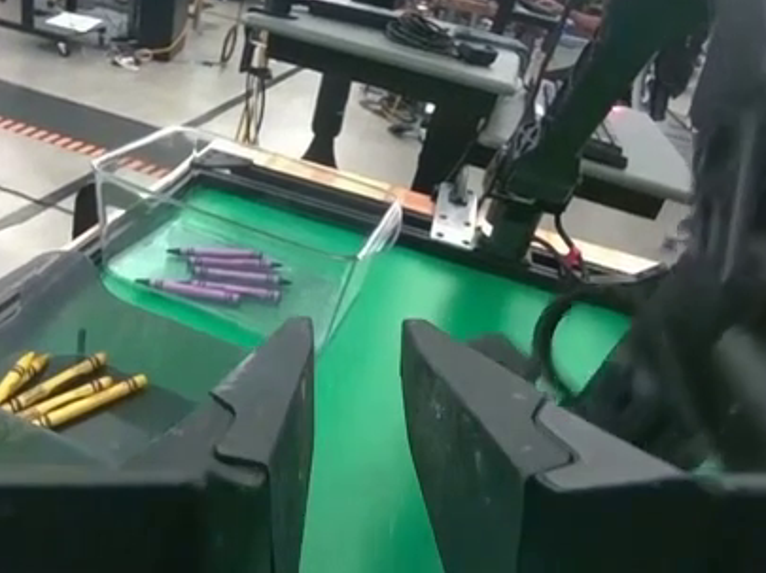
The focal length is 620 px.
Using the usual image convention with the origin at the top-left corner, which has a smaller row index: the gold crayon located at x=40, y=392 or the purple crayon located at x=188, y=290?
The purple crayon.
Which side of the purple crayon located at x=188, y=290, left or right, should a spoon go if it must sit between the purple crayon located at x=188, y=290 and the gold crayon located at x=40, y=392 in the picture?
Left.
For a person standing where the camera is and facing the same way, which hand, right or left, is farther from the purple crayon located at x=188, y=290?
Right.
